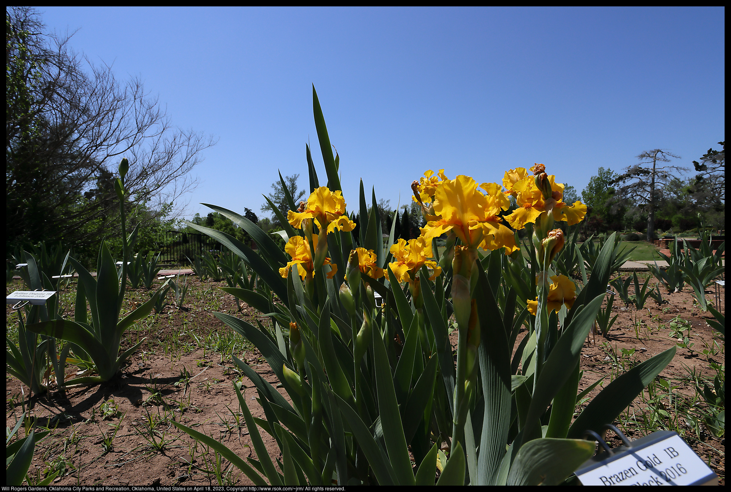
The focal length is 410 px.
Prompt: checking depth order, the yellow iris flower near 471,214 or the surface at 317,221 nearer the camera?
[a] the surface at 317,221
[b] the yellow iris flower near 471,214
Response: [b] the yellow iris flower near 471,214

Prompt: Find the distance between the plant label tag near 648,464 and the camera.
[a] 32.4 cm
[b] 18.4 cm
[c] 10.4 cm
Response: [a] 32.4 cm

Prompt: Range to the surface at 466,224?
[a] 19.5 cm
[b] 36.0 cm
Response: [b] 36.0 cm

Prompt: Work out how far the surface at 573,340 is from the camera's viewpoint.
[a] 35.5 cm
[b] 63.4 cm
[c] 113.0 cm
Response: [a] 35.5 cm

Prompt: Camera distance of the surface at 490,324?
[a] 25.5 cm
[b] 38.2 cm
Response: [b] 38.2 cm

